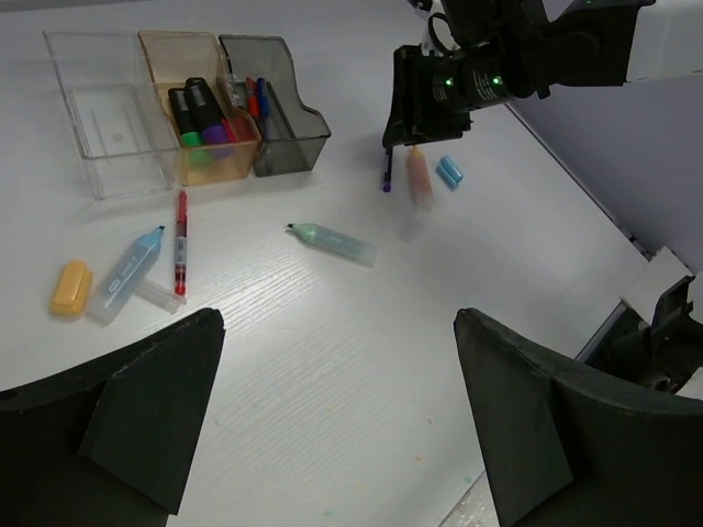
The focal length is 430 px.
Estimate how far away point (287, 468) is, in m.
0.358
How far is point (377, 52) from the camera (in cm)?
68.7
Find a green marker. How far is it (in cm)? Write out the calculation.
Position in the image: (335, 243)
Edge pixels: (287, 226), (374, 257)
Span in pixels = sqrt((374 - 287)^2 + (257 - 226)^2) = 92 px
True span: about 10.3 cm
Distance = focal length * true span / span in pixels = 430 * 10.3 / 92 = 48.1 cm
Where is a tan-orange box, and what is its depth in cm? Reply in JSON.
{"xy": [177, 44], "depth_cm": 46.7}
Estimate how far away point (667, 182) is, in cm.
67.6
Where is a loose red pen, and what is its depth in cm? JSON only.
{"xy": [181, 243], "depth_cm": 40.9}
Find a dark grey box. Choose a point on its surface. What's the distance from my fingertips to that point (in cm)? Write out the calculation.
Where the fingertips would meet: at (337, 316), depth: about 14.9 cm
Dark grey box: at (289, 143), depth: about 45.2 cm
Forward = object depth - fingertip depth = 45.2 - 14.9 = 30.3 cm
Right of the fingertips: about -6.3 cm
Down from the fingertips: about -14.9 cm
Straight-line distance = sqrt(forward^2 + right^2 + down^2) = sqrt(30.3^2 + (-6.3)^2 + (-14.9)^2) = 34.3 cm
